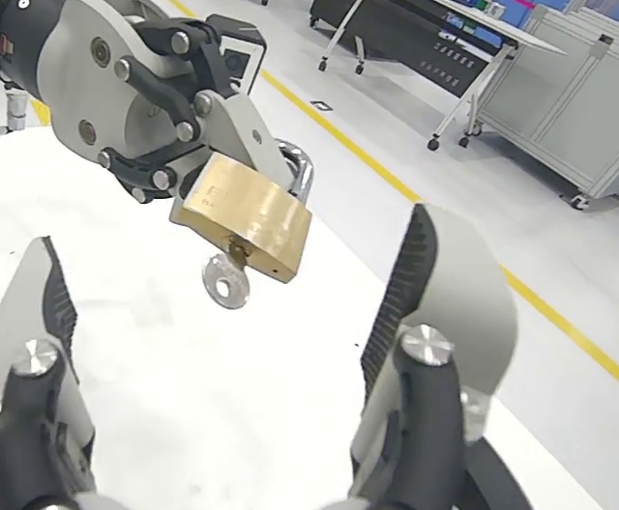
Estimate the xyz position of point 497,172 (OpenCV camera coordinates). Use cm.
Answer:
(115.2, -51.5, 313.2)

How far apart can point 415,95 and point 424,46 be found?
0.51m

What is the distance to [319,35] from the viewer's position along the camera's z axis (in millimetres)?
4235

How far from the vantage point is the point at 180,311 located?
1.303ft

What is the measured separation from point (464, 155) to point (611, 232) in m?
0.92

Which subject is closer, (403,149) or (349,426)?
(349,426)

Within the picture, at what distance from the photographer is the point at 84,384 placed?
31.7 centimetres

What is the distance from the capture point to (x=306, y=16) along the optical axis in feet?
15.12

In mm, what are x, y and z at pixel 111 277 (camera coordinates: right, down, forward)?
(-174, 22, 393)

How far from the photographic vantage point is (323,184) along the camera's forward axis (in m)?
2.29

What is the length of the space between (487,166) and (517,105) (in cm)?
56.2

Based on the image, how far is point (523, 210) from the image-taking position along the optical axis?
2.85 metres

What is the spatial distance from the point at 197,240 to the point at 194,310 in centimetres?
9.1

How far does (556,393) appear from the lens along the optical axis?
1778 millimetres

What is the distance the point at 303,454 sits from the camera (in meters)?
0.35

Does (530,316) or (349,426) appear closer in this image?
(349,426)

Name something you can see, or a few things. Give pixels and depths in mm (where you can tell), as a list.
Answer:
- small silver key [220,286]
- steel shackle [297,168]
- brass lock [246,214]: 158 mm

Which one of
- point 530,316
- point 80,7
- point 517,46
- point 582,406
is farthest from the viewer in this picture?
point 517,46
